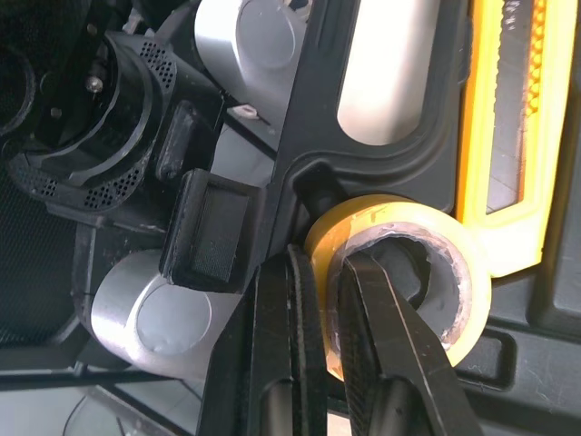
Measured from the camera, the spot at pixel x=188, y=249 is 97 millimetres away.
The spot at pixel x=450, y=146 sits 109 millimetres from the camera.
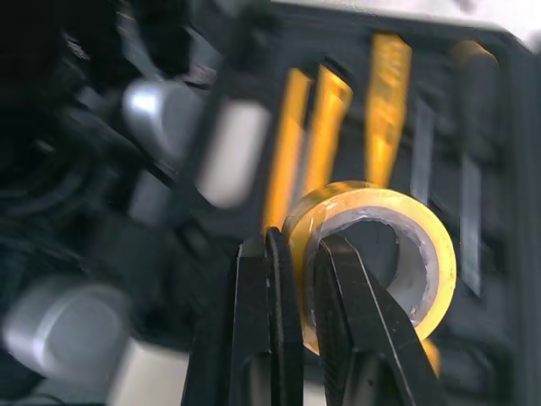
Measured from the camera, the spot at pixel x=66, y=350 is 275 millimetres away.
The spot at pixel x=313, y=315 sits 88 millimetres from the camera.
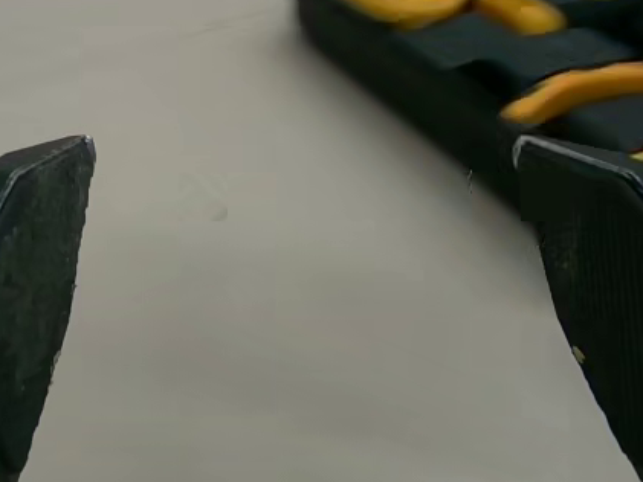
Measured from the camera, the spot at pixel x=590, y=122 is 186 millimetres away.
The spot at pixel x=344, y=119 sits 225 millimetres from the camera.
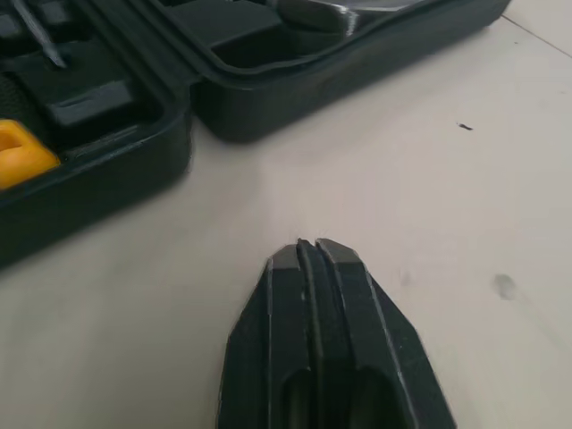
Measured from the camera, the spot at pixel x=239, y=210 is 117 millimetres away.
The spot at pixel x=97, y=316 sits 95 millimetres from the camera.
